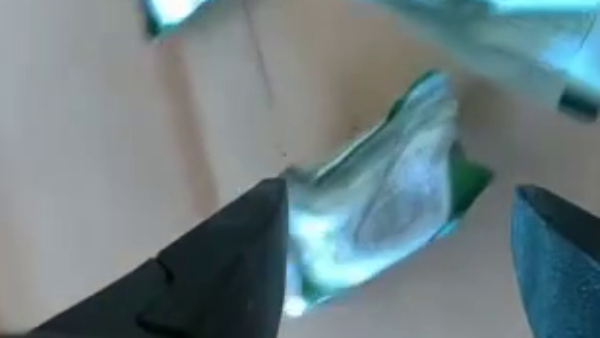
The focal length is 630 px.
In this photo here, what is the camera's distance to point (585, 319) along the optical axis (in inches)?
3.13

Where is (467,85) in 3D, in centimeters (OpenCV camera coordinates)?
(3.2, -1.6, 11.6)

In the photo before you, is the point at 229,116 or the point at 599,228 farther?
the point at 229,116

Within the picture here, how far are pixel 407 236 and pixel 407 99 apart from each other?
2.5cm

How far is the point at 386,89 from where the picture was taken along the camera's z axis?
0.120m

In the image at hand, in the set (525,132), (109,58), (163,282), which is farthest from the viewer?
(109,58)

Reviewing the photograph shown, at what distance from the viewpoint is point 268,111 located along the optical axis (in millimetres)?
129

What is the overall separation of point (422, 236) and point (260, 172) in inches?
1.49

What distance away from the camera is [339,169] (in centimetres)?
12.1

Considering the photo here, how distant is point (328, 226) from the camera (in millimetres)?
121

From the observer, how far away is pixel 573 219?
89 mm

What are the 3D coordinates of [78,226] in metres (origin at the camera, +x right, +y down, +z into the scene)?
(-0.050, 0.013, 0.148)

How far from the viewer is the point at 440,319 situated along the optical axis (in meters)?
0.127

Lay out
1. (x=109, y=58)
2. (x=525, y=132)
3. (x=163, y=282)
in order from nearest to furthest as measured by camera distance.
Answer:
(x=163, y=282), (x=525, y=132), (x=109, y=58)

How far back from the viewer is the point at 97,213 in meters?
0.146

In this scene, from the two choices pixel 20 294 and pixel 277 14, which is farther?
pixel 20 294

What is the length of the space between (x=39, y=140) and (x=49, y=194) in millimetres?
13

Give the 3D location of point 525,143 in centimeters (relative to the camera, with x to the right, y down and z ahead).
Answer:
(4.2, -0.5, 11.5)

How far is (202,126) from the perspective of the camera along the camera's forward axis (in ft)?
0.438

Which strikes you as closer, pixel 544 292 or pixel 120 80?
pixel 544 292

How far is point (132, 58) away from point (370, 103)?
2.06 inches

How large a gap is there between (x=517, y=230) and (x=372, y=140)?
0.032 meters
